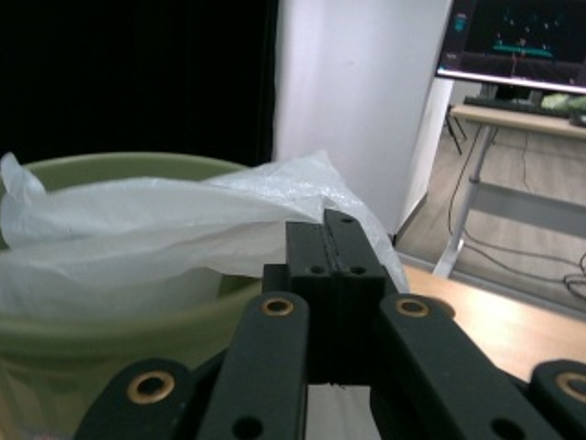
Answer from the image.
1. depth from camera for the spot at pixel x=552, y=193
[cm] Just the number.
279.7
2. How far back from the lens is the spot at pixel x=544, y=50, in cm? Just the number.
153.9
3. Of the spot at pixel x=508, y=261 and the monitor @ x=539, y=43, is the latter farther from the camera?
Nope
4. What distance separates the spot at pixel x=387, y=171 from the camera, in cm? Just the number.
189.2
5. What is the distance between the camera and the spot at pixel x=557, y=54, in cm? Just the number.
153.1
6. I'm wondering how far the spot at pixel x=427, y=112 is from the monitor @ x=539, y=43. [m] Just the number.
0.474
